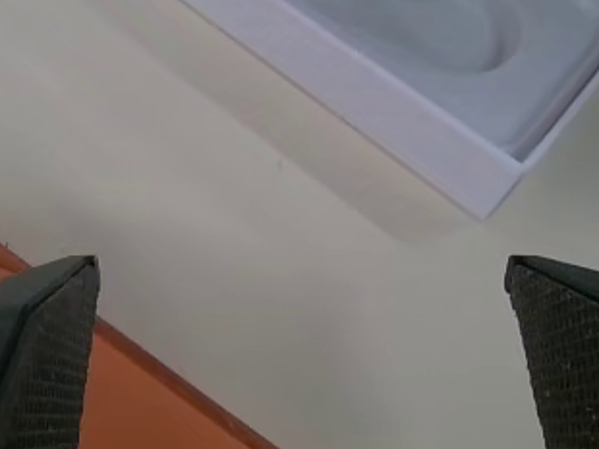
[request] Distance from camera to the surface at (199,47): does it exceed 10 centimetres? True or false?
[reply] true
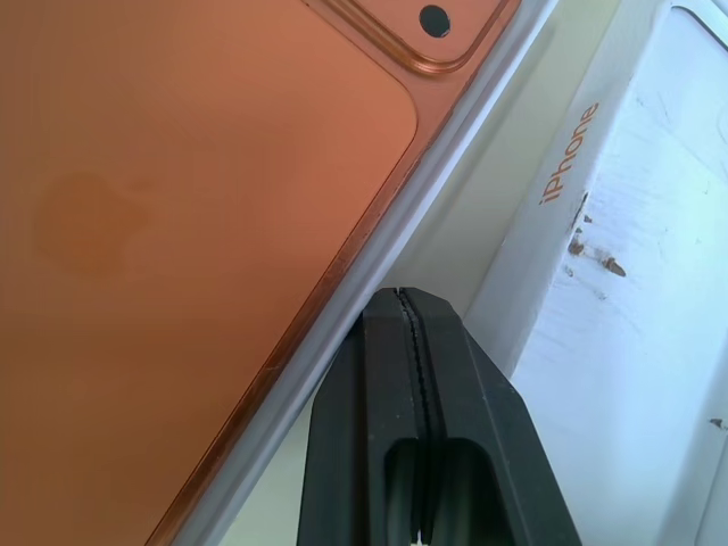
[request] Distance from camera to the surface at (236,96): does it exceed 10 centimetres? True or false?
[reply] false
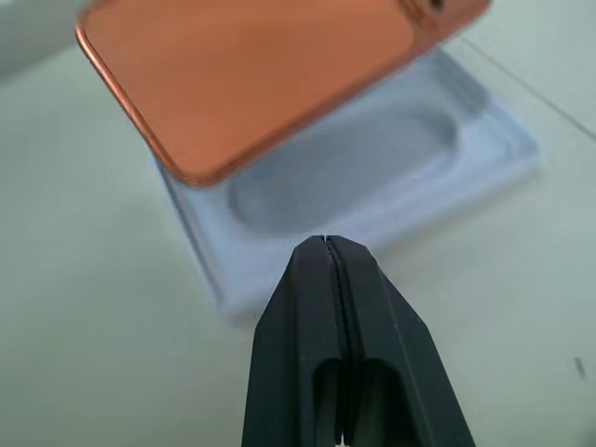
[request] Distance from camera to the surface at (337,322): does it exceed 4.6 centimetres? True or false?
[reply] true
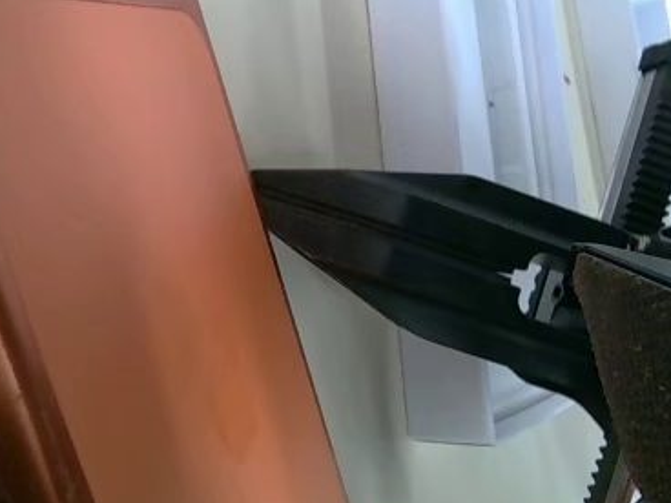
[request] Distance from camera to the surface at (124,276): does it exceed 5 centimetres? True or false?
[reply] true
